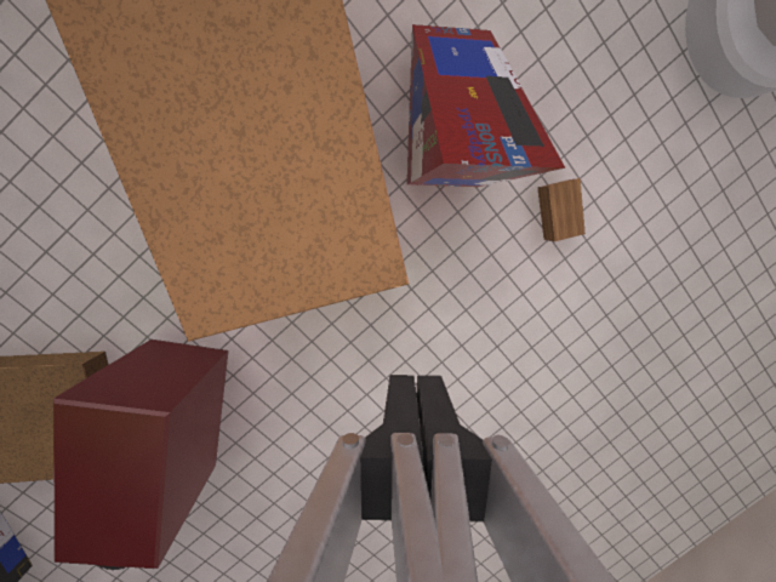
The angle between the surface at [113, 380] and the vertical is 0 degrees.
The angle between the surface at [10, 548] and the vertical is 0 degrees.
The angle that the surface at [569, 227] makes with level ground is 0 degrees.
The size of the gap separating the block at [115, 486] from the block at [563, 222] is 21.0 centimeters.
